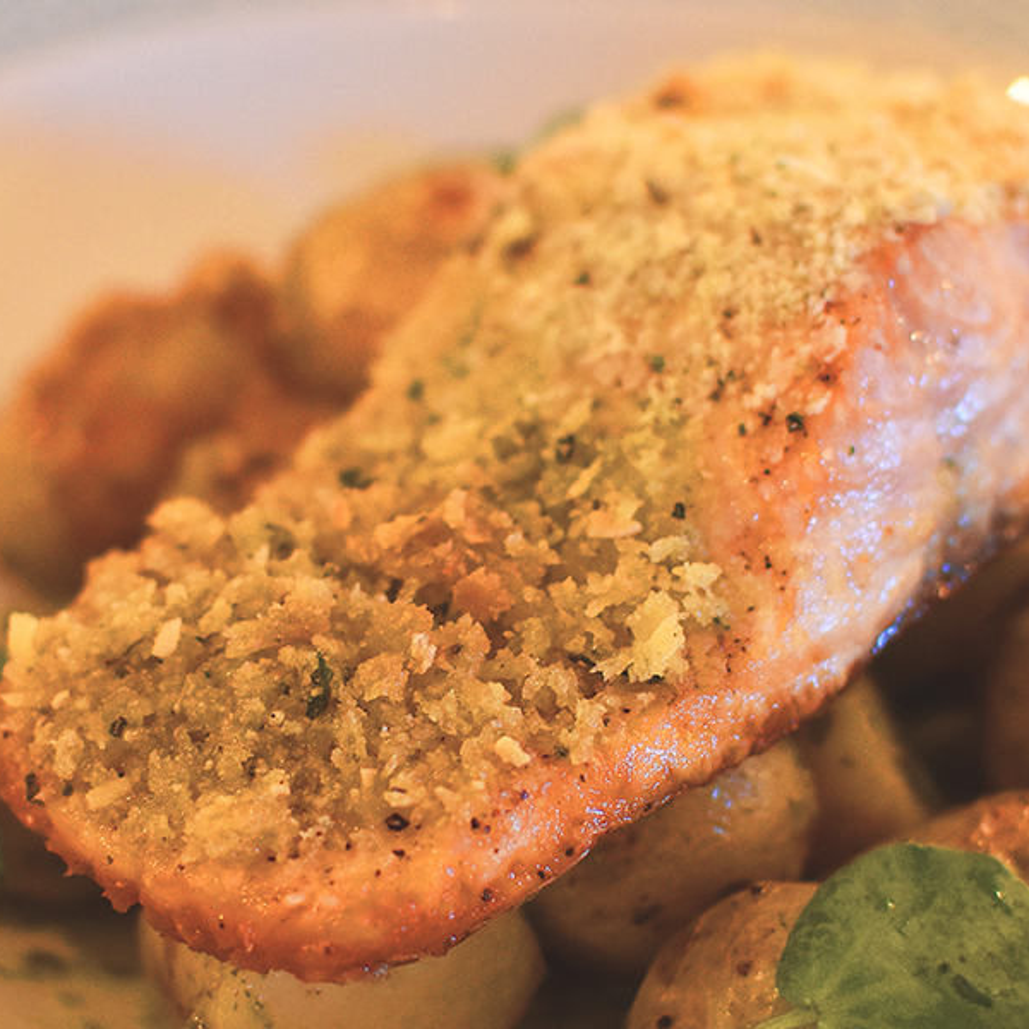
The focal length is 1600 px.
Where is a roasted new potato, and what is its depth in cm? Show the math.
Position in the image: (679, 861)
Edges: (546, 944), (813, 782)
Size in the image = sqrt((813 - 546)**2 + (944 - 782)**2) = 312 px
Actual size ~ 2.9 cm
Depth = focal length * actual size / size in the image = 1600 * 2.9 / 312 = 14.9 cm
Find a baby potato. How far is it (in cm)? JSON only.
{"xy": [131, 419], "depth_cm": 20.7}
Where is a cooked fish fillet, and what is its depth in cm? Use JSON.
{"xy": [604, 503], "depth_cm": 14.2}
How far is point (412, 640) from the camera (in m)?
0.135
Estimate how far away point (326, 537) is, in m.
0.148
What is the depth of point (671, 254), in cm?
15.6
